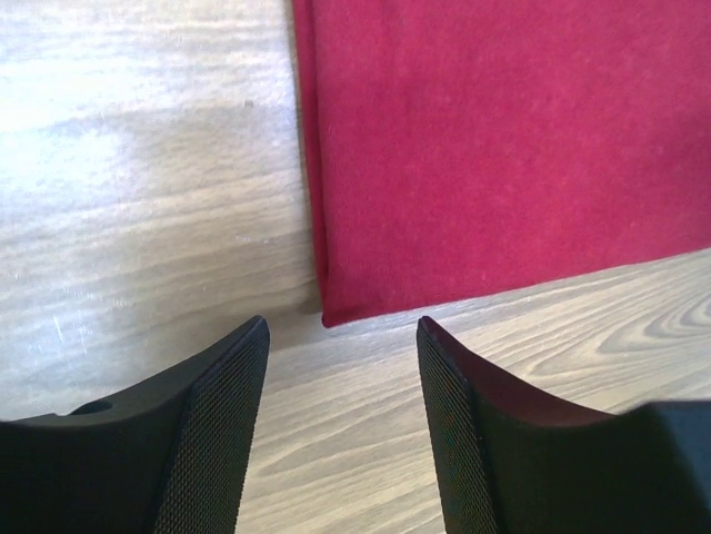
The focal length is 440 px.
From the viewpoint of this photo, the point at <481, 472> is 7.3 centimeters away.
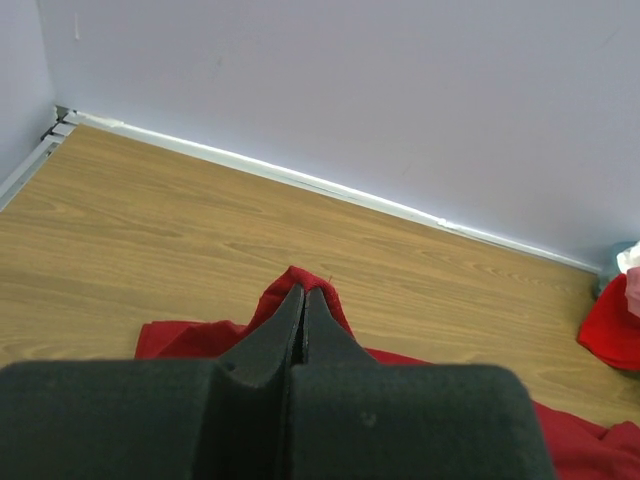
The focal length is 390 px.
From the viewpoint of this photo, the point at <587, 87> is 50.5 centimeters away.
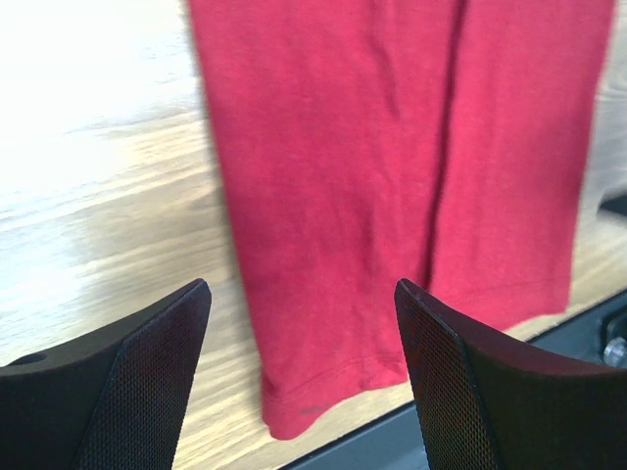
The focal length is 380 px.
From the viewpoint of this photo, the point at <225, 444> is 22.5 centimeters away.
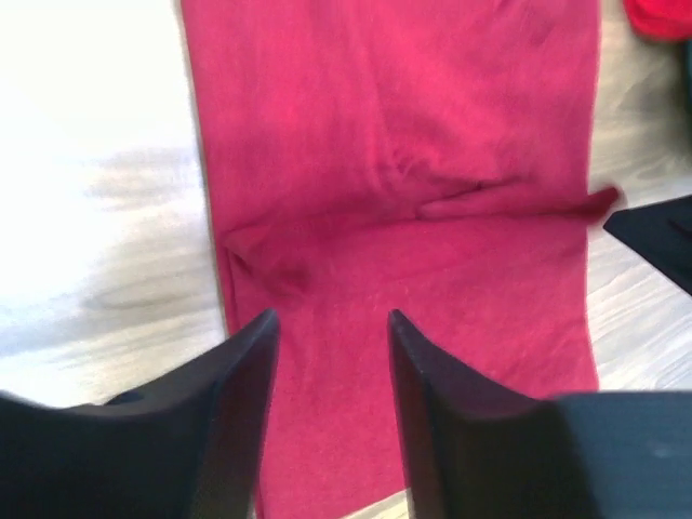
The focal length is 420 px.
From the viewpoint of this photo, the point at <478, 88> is 26.2 centimeters away.
